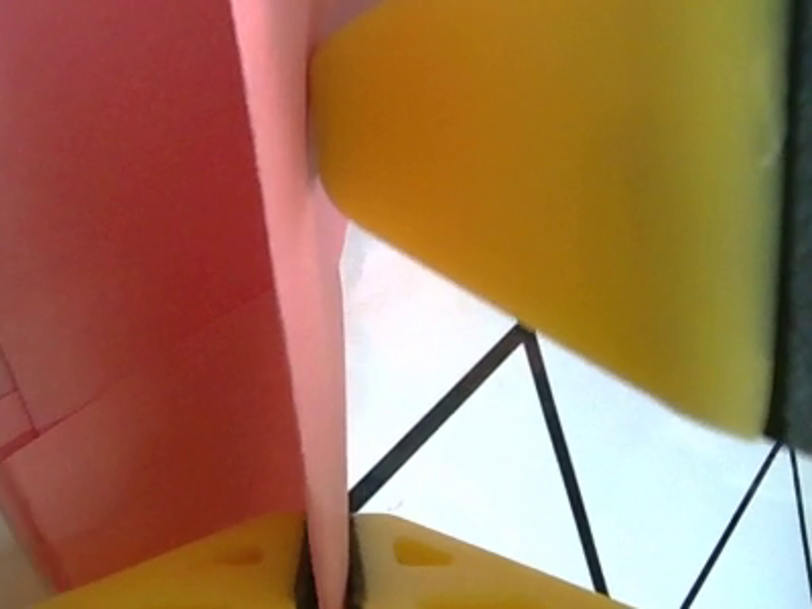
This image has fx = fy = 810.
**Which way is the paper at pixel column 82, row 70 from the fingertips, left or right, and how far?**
27 millimetres to the left

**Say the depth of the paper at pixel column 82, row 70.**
Approximately 85 millimetres

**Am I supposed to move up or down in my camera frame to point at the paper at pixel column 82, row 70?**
Up

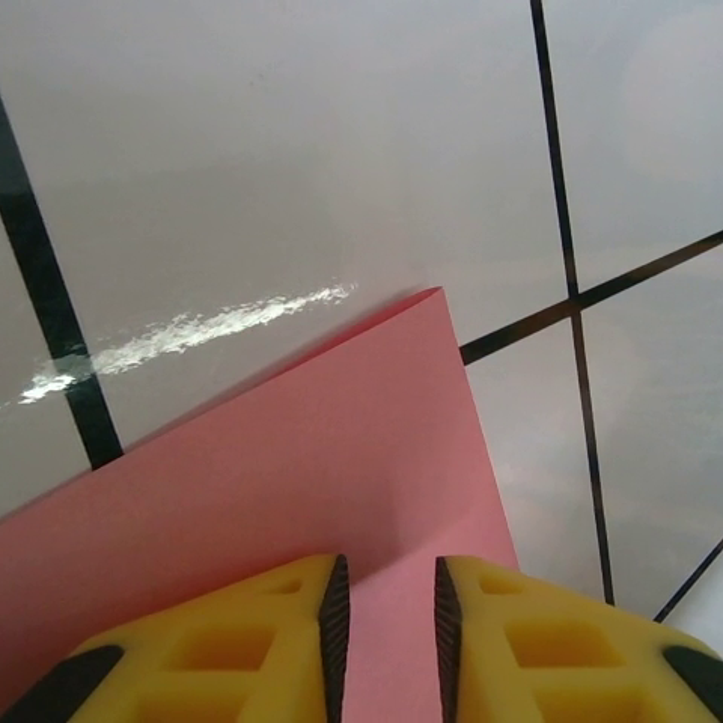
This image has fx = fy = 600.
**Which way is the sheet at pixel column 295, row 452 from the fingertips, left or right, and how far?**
14 millimetres to the left

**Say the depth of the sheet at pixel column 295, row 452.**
Approximately 88 millimetres

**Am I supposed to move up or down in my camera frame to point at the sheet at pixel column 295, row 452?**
Up

